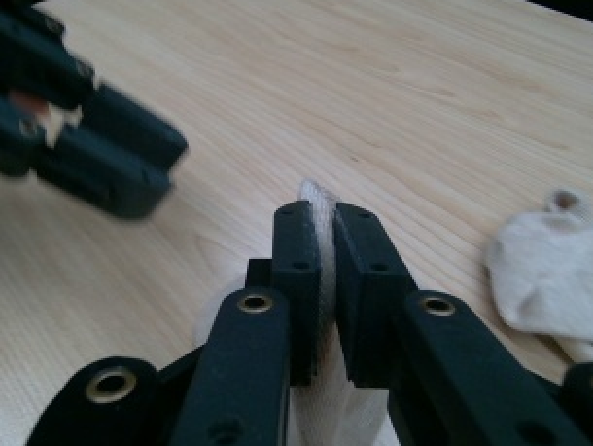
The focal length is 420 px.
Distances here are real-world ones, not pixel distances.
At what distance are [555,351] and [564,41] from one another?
336mm

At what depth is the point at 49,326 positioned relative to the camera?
0.17 metres

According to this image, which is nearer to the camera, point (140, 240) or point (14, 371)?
point (14, 371)

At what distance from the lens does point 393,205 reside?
9.21 inches

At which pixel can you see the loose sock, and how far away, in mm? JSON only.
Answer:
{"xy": [586, 283], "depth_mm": 181}

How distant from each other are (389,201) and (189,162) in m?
0.12

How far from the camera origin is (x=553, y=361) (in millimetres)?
178

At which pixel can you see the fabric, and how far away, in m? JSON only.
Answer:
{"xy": [317, 211], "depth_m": 0.101}

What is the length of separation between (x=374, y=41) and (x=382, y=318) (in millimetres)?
346

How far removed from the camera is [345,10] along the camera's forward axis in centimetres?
40.8

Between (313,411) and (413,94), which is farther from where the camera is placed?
(413,94)

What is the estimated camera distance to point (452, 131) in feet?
0.94

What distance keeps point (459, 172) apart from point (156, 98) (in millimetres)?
205

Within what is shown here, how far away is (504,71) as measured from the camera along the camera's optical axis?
13.67 inches

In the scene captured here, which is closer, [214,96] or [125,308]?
[125,308]

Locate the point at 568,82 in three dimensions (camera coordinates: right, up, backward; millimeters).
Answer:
(218, 112, -341)

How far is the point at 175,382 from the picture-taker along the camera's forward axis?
0.199ft

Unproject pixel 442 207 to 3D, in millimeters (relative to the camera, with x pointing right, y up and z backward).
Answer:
(80, 9, -235)

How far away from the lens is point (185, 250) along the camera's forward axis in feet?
0.67
